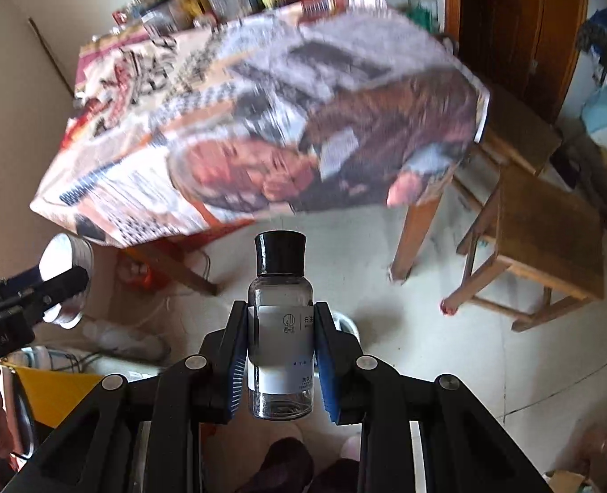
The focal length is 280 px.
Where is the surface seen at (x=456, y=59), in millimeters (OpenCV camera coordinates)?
(212, -245, 262)

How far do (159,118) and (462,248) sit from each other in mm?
936

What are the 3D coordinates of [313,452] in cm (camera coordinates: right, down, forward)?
(4.8, 65.7, 70.1)

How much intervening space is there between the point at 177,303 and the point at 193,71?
0.877 m

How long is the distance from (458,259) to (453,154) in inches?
27.01

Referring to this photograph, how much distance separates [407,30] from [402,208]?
73.9cm

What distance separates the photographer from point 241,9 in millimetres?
459

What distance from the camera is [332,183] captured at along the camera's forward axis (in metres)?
0.367

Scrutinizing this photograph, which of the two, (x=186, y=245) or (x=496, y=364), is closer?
(x=496, y=364)

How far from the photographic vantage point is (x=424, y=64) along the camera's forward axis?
265mm

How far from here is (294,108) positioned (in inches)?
10.32

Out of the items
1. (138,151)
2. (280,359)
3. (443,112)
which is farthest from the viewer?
(138,151)

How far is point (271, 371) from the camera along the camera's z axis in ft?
0.348

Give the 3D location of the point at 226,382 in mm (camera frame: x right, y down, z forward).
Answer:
(-21, 38, 68)

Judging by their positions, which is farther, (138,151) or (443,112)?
(138,151)

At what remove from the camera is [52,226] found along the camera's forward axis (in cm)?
69.7

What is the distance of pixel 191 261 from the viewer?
3.521 feet

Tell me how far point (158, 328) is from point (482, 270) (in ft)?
3.638

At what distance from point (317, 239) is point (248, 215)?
59.0cm

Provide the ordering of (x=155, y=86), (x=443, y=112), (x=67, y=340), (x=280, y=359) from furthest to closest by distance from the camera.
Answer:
1. (x=67, y=340)
2. (x=155, y=86)
3. (x=443, y=112)
4. (x=280, y=359)

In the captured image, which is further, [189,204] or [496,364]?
[496,364]

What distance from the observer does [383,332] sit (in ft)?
2.718

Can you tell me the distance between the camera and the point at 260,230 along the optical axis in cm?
106.6
